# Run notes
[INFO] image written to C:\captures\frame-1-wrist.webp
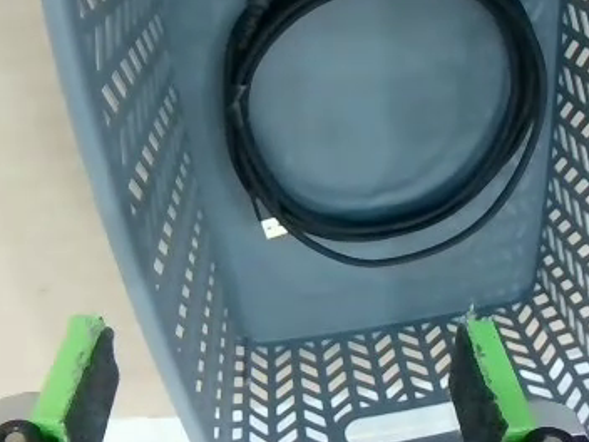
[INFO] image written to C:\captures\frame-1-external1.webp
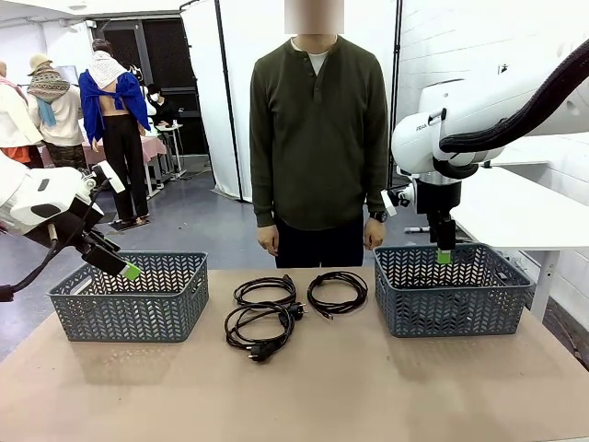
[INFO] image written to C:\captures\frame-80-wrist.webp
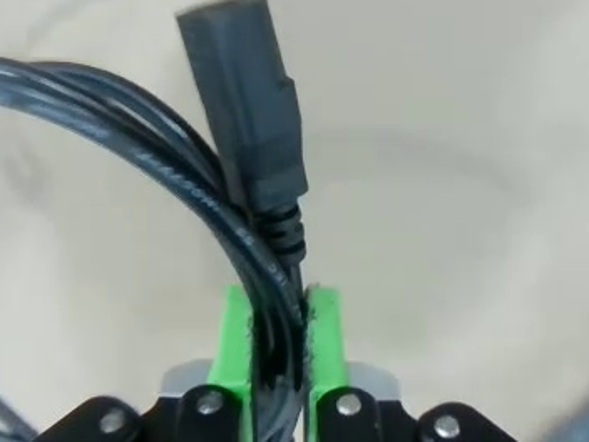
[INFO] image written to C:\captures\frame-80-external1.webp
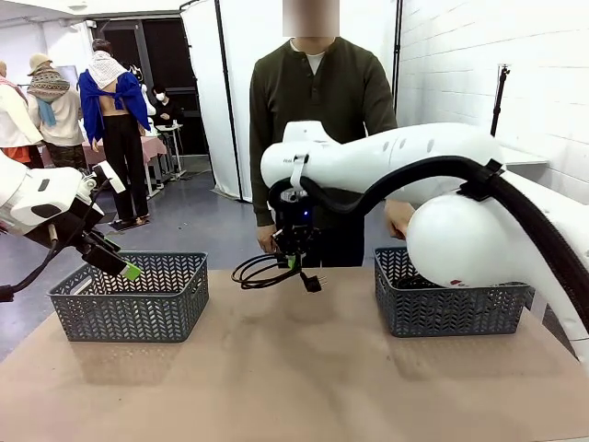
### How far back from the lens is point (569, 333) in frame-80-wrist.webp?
~0.291 m

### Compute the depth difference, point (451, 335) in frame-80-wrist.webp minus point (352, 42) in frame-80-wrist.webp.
~0.060 m

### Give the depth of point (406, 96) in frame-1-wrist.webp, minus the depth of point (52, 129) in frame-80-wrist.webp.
0.045 m

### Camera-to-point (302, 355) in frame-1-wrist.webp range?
~0.389 m

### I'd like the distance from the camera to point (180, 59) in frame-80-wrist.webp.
~0.245 m

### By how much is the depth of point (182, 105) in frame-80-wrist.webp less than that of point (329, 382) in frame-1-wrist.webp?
0.117 m

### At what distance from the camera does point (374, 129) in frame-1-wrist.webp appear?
~0.319 m

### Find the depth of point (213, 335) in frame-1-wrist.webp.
~0.315 m

